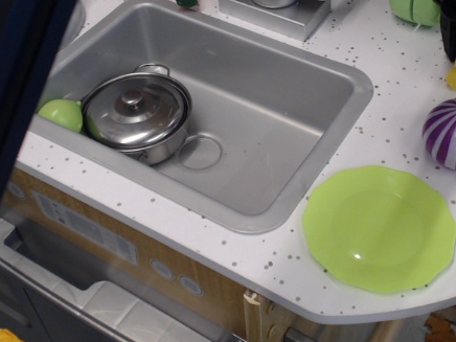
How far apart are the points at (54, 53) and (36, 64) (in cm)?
0.6
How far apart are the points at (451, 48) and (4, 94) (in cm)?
42.0
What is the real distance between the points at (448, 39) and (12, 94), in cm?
40.9
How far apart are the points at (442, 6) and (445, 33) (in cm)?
2.6
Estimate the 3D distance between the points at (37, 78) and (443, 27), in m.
0.397
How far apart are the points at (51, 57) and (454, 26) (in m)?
0.394
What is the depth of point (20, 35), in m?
0.158
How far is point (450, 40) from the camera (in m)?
0.516
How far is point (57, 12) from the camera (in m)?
0.164
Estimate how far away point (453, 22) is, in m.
0.502
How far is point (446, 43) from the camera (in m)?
0.523
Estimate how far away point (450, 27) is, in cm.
50.4
